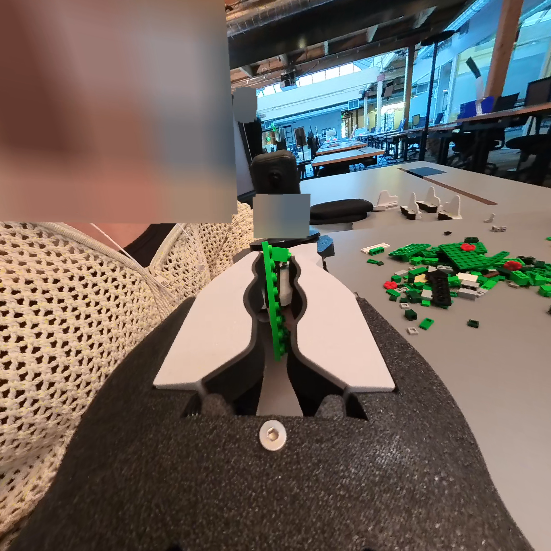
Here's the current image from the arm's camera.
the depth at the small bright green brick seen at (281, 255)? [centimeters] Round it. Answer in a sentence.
The distance between the lens and the small bright green brick seen at (281, 255) is 14 cm.

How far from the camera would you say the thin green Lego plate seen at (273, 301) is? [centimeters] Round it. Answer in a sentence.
From where the picture was taken, the thin green Lego plate seen at (273, 301) is about 13 cm away.

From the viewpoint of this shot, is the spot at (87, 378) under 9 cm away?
No.

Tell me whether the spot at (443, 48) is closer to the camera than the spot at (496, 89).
No.

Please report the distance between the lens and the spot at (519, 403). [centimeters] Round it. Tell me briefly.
The spot at (519, 403) is at a depth of 17 cm.

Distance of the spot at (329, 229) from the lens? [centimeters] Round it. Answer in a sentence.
The z-distance from the camera to the spot at (329, 229) is 59 cm.

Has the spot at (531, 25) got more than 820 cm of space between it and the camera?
No.

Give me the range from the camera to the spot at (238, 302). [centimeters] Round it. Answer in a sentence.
The range from the camera to the spot at (238, 302) is 9 cm.

